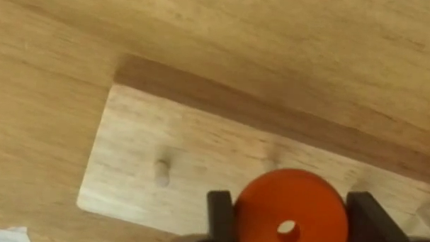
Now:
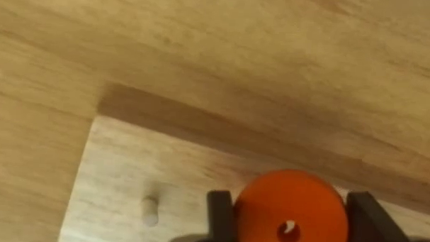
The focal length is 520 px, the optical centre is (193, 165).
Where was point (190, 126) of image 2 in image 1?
[199, 96]
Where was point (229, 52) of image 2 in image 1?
[236, 26]
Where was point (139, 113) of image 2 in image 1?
[153, 83]
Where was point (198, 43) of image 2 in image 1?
[208, 18]
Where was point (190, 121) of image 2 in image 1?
[199, 90]
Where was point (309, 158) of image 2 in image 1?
[310, 127]
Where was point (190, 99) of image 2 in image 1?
[200, 70]
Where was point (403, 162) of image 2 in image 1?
[397, 131]
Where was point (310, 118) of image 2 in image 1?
[311, 89]
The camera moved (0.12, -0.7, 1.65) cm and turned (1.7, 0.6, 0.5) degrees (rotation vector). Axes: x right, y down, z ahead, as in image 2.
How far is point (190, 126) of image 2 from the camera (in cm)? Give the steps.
Match in image 1: (199, 96)
Lens distortion: small
Without the rotation = (199, 96) rotated by (-1.7, -0.6, -0.5) degrees = (193, 112)
Shift in y = 112 - 126 = -14 px
Pixels from centre = 112 - 165 = -53 px
Depth = (focal length * move down - pixels from centre * move ahead) / shift = (520 * (-0.7) - (-53) * 1.65) / (-14) = (-364 - (-87.45)) / (-14) = -276.55 / (-14) = 19.8 cm
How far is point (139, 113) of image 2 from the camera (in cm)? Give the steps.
Match in image 1: (153, 83)
Lens distortion: small
Without the rotation = (153, 83) rotated by (-1.7, -0.6, -0.5) degrees = (147, 99)
Shift in y = 99 - 113 = -14 px
Pixels from centre = 99 - 165 = -66 px
Depth = (focal length * move down - pixels from centre * move ahead) / shift = (520 * (-0.7) - (-66) * 1.65) / (-14) = (-364 - (-108.9)) / (-14) = -255.1 / (-14) = 18.2 cm
